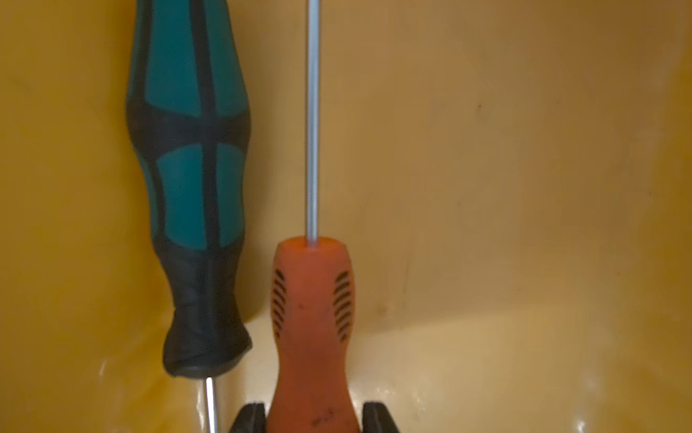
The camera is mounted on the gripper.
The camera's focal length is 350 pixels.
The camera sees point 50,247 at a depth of 67 mm.
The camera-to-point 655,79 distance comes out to 102 mm.
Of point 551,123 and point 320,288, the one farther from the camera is point 551,123.
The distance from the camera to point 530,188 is 108 mm.
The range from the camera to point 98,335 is 80 mm.
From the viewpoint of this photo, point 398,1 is 98 mm away.
